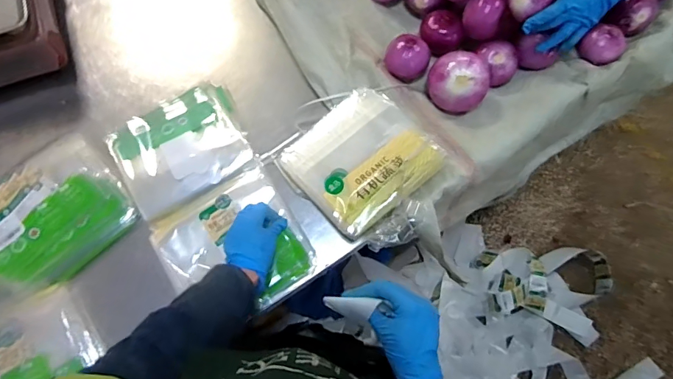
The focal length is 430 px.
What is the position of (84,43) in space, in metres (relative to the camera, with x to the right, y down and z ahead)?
(-0.509, -0.295, 0.864)

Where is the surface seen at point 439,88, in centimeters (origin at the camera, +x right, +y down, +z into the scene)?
(17.6, -17.4, 73.4)

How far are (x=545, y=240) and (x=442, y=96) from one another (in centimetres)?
117.3

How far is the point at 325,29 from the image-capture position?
2.577 ft

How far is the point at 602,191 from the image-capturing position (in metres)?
1.799

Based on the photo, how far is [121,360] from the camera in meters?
0.463

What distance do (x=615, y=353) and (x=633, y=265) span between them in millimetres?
327

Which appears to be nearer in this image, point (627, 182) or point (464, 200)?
point (464, 200)

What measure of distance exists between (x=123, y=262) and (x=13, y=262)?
0.169 m

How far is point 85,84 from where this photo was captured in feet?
2.743

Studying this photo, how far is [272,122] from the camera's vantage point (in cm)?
78.4

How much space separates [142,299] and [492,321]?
4.111 feet

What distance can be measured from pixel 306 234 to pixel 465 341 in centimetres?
101.9

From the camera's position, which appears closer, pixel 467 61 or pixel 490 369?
pixel 467 61

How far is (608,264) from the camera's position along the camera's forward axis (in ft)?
5.254

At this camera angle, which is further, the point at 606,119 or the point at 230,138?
the point at 606,119

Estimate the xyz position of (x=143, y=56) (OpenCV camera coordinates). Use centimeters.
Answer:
(-38.3, -26.3, 84.9)

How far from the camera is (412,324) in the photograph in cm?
49.8

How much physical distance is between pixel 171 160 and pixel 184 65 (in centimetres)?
21.6

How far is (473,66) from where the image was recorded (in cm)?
71.5

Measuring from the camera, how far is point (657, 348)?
157.2 cm

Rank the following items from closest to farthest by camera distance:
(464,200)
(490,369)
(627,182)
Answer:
(464,200) → (490,369) → (627,182)

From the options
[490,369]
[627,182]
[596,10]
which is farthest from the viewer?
[627,182]
